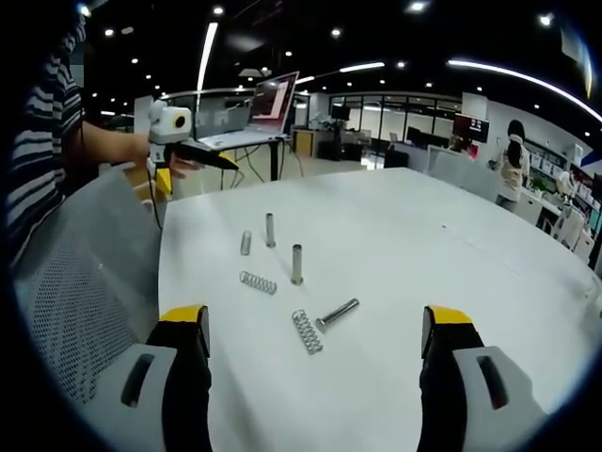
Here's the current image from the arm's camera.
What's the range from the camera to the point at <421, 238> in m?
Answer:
0.376
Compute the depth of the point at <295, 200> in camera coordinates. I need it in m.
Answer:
0.529
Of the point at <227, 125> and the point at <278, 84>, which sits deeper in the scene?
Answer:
point at <227, 125>
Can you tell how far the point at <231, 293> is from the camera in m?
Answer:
0.236
